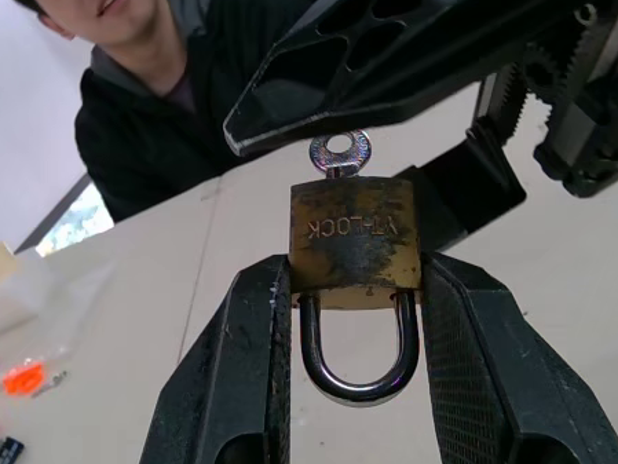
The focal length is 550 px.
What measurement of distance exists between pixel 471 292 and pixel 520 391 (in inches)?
0.72

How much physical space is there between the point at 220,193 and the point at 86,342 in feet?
0.884

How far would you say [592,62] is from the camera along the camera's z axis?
0.332 feet

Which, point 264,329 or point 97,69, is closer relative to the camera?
point 264,329

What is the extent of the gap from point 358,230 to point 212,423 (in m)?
0.047

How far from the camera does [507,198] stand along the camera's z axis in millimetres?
144

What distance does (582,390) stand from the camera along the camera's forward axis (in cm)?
6.5

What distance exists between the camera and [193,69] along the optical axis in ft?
2.708

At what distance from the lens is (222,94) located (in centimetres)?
83.2

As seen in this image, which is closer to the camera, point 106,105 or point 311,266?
point 311,266

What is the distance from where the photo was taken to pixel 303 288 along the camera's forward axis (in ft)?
0.325

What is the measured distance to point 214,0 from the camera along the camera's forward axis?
820 mm

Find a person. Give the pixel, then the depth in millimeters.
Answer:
(160, 102), 839 millimeters

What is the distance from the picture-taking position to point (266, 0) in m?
0.820

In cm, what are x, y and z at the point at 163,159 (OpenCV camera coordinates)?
(-23.2, -11.6, 86.2)

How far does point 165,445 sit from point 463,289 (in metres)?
0.046

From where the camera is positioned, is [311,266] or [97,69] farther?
[97,69]

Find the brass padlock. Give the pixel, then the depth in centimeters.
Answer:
[353, 248], 9.7 centimeters

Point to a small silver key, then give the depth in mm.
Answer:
(344, 157), 107 mm

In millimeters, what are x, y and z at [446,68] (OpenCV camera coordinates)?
(22, -26, 86)
